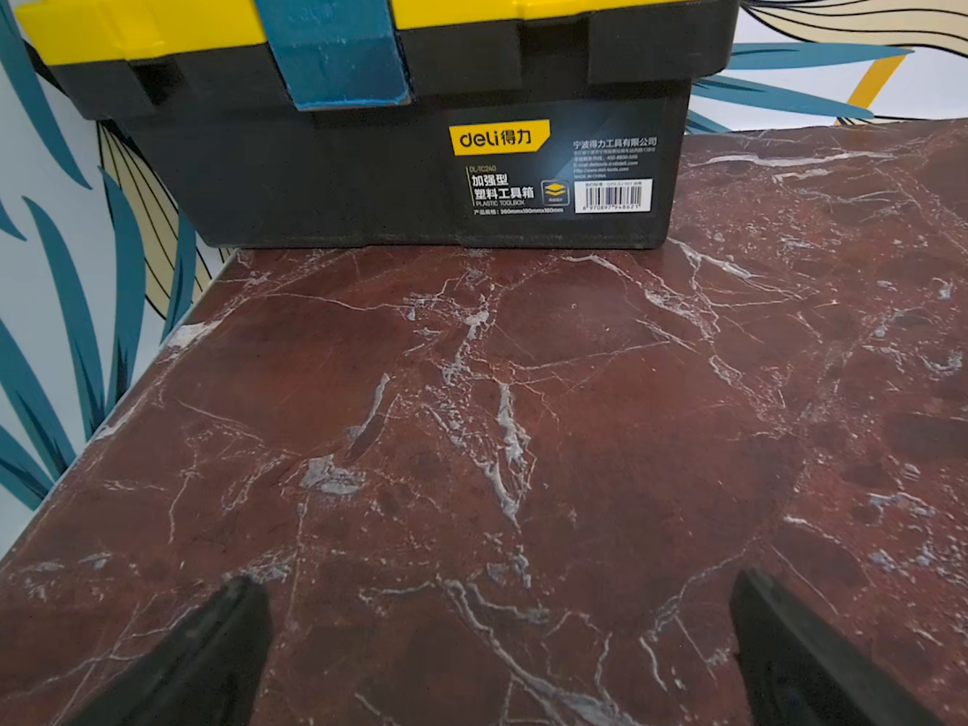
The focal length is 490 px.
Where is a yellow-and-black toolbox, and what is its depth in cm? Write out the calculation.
Pixel: (406, 111)
Edge pixels: (48, 67), (725, 67)
Apparent size = 725 - 48 = 677 px
Real size ≈ 34.3 cm
Distance = focal length × real size / apparent size = 490 × 34.3 / 677 = 24.8 cm
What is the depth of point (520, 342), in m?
0.262
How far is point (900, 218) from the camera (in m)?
0.288
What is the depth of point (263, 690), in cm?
16.8
